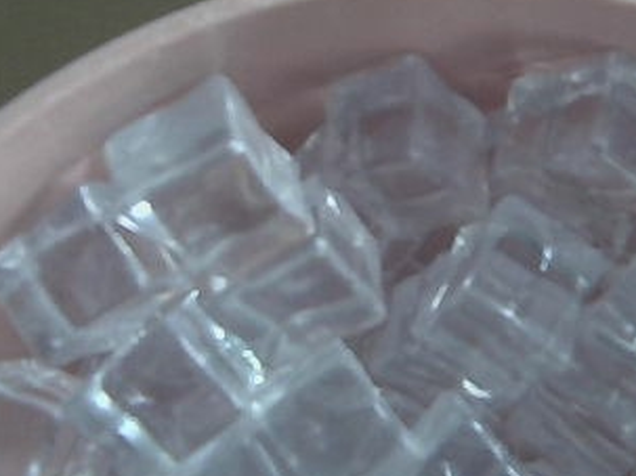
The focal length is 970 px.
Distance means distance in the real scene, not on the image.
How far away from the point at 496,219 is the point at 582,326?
0.023 metres

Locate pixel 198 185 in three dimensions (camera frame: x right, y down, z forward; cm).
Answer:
(-1.9, -0.9, 15.9)

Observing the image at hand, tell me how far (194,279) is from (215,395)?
0.020 meters

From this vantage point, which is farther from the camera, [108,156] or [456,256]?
[456,256]

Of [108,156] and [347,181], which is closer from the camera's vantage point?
[108,156]

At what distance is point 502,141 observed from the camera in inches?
6.29

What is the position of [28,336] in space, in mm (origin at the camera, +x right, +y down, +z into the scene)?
(-45, 15, 159)

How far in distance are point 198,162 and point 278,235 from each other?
0.018 metres

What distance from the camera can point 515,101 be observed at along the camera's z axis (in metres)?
0.157

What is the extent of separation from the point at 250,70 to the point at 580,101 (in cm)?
5.4

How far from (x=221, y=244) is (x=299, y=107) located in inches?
1.04

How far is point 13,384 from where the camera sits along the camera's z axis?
0.169 m

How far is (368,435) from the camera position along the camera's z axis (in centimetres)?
17.1

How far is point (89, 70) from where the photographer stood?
0.139 metres

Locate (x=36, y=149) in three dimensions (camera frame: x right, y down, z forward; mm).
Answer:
(-40, -13, 142)

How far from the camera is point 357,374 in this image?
169 millimetres

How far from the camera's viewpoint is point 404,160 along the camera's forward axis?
16.3 cm

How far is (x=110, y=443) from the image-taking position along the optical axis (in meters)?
0.172

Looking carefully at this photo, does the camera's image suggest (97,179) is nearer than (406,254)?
Yes

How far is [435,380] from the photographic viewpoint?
170 mm
